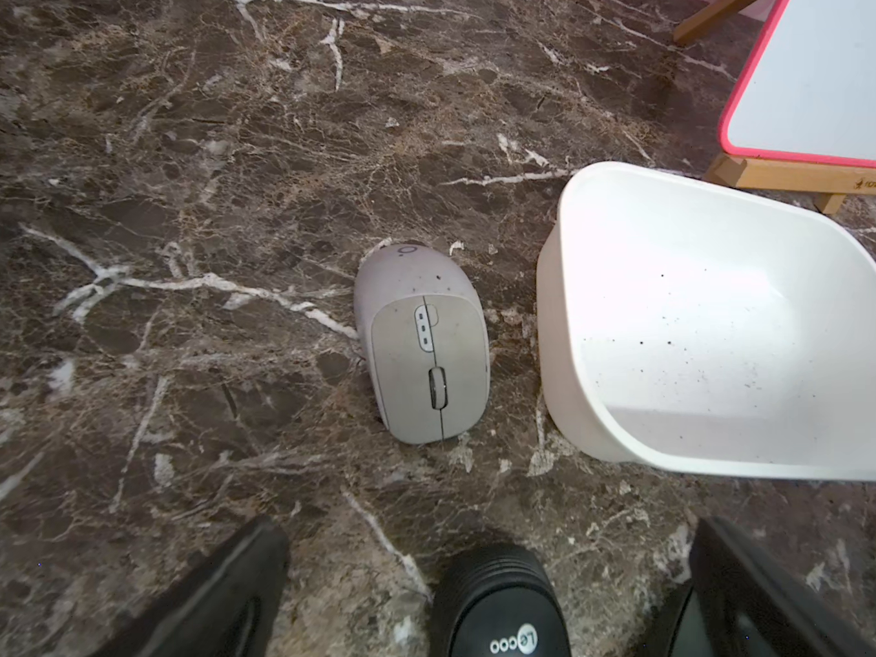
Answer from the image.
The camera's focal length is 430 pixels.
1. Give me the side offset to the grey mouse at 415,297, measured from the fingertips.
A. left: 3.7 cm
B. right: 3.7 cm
A
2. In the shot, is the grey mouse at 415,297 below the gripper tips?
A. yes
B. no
B
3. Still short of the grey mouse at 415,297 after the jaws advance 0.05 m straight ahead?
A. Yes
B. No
A
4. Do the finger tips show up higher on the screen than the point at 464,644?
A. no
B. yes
B
